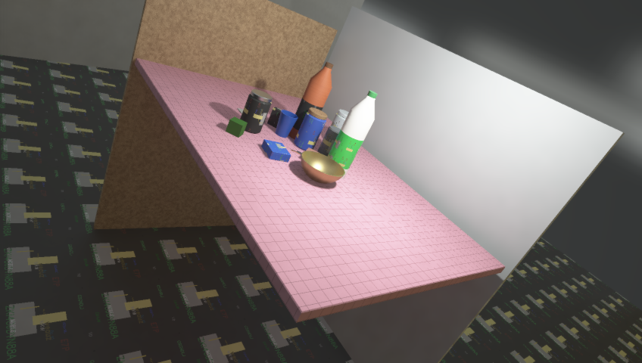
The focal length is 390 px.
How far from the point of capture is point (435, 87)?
1608 millimetres

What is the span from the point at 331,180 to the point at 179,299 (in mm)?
1003

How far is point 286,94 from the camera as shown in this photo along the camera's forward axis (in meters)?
2.061

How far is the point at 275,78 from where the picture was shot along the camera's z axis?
1968mm

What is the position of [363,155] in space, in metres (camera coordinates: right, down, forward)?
(0.184, -0.114, 1.713)

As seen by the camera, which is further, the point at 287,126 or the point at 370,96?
the point at 287,126

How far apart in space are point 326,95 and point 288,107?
45.2cm

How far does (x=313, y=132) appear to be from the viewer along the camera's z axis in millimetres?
1424

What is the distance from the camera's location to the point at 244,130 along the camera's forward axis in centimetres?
133.1

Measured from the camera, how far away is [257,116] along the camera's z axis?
4.434 feet

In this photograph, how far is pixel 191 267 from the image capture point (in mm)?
1954

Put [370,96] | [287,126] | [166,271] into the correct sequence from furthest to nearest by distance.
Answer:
1. [166,271]
2. [287,126]
3. [370,96]

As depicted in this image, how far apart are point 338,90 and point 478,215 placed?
3.215ft

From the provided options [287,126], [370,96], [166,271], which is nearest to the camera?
[370,96]

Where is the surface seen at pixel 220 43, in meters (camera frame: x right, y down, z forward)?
(-0.440, -0.606, 1.714)

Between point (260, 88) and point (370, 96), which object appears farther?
point (260, 88)

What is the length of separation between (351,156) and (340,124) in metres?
0.294

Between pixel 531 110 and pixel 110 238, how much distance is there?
189.6 centimetres

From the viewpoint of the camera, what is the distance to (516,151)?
1.356 metres

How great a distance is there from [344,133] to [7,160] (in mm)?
1884

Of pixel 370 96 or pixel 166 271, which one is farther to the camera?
pixel 166 271

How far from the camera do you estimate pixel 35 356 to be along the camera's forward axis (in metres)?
1.303

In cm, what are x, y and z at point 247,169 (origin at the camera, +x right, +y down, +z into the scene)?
(-21.1, -3.4, 113.0)
